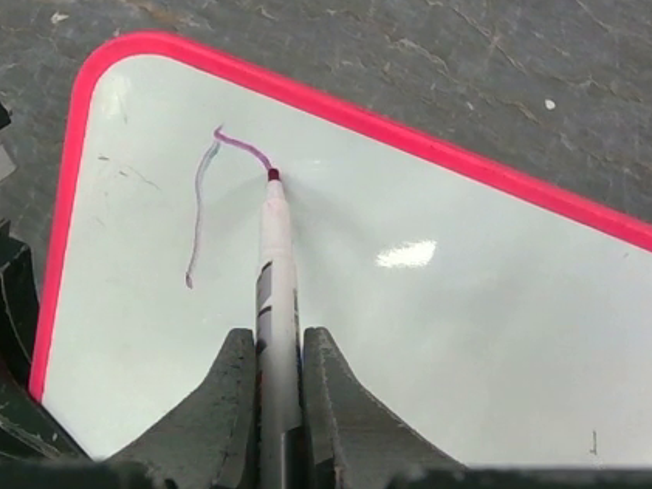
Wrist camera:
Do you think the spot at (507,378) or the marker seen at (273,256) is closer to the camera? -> marker seen at (273,256)
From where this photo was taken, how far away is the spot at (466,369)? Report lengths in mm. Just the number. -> 205
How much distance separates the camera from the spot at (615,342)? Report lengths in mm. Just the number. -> 193
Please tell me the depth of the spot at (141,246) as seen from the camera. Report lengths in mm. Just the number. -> 203
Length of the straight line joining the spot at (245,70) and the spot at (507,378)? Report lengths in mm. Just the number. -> 118
